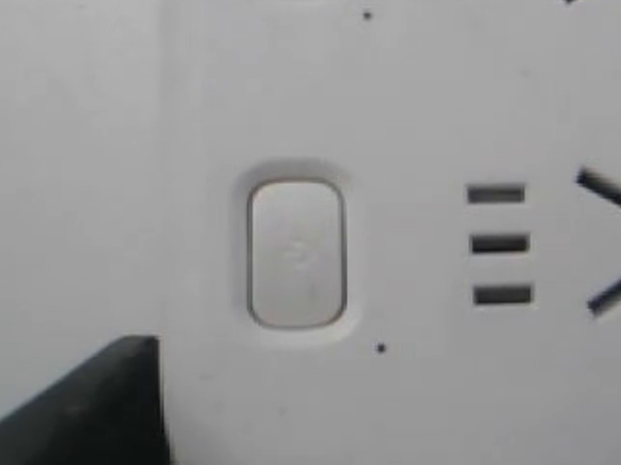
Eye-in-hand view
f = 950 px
To move the switch at pixel (x=296, y=215) onto the spot of the power strip at pixel (x=444, y=290) by the shortest path, which way does it go in the image, right or left?
Answer:
right
Suppose a bug flipped the camera feed horizontally. Would the switch at pixel (x=296, y=215) then show up to the right or left of the power strip at pixel (x=444, y=290)?
Answer:
right
